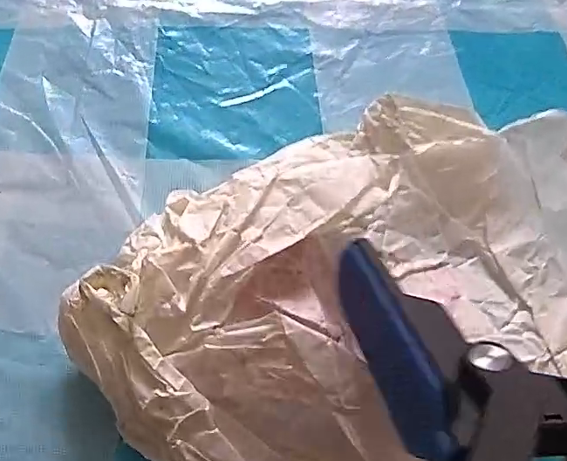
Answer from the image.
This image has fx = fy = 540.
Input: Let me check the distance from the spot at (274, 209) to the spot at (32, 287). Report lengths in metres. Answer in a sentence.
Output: A string stretched from the spot at (274, 209) to the spot at (32, 287) would measure 0.069 metres.
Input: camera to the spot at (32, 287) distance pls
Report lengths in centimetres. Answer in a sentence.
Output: The spot at (32, 287) lies at roughly 13.6 centimetres from the camera.
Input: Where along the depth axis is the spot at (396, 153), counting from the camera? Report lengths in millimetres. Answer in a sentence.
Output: The range from the camera to the spot at (396, 153) is 148 millimetres.
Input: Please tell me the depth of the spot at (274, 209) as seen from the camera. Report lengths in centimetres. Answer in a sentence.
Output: The estimated depth of the spot at (274, 209) from the camera is 13.2 centimetres.
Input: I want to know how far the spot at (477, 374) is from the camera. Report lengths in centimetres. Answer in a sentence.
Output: From the viewpoint of this photo, the spot at (477, 374) is 8.4 centimetres away.
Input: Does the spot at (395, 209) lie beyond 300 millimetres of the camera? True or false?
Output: False
